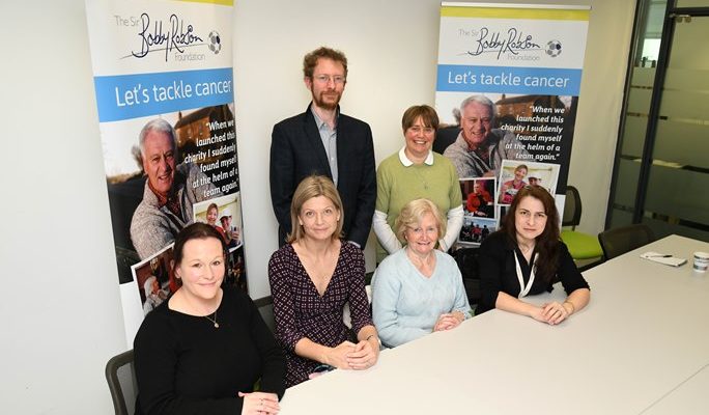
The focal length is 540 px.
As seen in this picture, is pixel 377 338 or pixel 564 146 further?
pixel 564 146

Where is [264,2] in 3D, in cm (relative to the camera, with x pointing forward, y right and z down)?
(346, -57, -130)

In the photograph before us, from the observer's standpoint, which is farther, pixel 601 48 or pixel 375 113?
pixel 601 48

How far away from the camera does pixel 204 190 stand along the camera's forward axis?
288 centimetres

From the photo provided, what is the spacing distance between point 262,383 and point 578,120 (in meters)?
4.47

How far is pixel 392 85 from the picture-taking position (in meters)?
4.26

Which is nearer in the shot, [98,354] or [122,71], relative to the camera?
[122,71]

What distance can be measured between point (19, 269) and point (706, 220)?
5.59 m

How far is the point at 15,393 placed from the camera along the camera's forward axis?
2.62 meters

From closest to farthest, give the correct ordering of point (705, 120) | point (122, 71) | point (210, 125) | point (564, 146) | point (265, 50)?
point (122, 71) → point (210, 125) → point (265, 50) → point (564, 146) → point (705, 120)

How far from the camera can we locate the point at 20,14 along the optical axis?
2.37 meters

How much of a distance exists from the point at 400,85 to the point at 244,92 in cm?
135

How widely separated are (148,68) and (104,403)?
6.10 feet

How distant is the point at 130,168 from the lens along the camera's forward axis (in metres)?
2.45

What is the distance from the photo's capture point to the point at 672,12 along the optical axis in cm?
504

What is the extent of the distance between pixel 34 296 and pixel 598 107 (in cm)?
507

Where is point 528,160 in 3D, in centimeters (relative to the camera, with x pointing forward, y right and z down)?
(423, 135, -37)

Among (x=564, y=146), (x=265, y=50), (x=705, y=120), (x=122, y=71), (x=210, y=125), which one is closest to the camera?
(x=122, y=71)

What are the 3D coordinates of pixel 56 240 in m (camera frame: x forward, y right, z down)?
(2.67, -1.46, 0.16)

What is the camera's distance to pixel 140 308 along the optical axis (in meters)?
2.59

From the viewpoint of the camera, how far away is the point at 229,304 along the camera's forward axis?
2.10 metres

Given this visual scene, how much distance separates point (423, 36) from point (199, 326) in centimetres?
312

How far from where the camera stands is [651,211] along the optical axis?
560 cm
